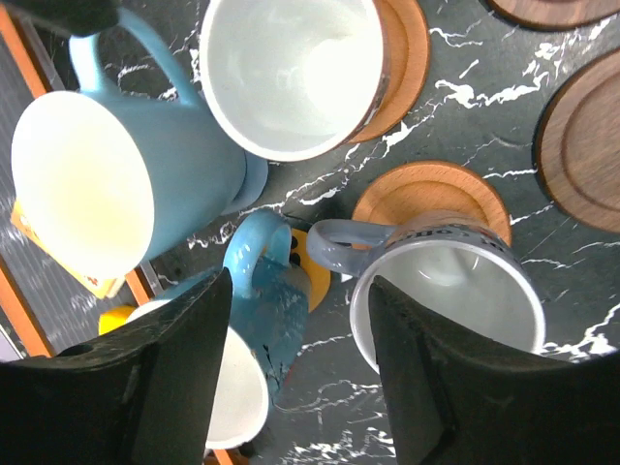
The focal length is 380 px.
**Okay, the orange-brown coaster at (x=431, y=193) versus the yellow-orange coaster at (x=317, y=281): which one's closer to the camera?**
Closer: the orange-brown coaster

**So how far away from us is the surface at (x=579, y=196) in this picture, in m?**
About 0.188 meters.

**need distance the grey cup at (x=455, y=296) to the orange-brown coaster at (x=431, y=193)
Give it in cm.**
roughly 6.4 centimeters

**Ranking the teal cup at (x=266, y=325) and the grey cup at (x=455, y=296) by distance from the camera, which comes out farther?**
That would be the grey cup.

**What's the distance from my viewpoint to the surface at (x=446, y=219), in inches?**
Close to 6.5 inches.

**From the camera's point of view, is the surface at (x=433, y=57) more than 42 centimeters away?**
nope

